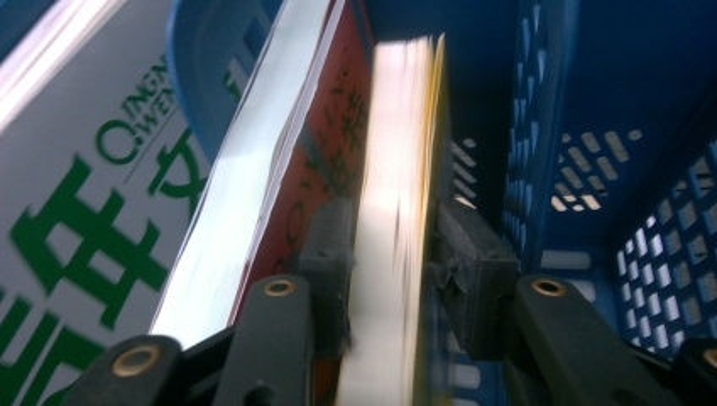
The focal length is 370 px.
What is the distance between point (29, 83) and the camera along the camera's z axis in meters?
0.108

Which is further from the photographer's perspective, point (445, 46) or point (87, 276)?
point (445, 46)

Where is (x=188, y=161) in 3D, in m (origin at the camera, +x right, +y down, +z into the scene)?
(-0.071, -0.017, 0.153)

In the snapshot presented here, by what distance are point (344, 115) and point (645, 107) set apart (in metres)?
0.147

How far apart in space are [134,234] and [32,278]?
0.033 m

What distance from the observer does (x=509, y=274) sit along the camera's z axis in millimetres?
72

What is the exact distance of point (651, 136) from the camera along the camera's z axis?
0.607ft

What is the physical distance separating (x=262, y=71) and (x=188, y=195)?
0.232 feet

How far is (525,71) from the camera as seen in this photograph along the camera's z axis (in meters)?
0.119

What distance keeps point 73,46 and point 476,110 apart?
167 millimetres

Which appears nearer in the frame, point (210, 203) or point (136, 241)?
point (210, 203)

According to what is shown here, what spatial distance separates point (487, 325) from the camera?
2.91 inches

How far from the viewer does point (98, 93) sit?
119 millimetres

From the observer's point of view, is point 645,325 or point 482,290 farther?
point 645,325

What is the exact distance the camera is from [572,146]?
20.2 centimetres

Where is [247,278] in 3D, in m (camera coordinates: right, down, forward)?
(-0.023, 0.016, 0.078)

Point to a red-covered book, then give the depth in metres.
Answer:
[328, 142], 0.115 metres

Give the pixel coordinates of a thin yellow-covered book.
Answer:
[401,127]

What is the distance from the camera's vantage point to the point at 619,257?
25.7 cm
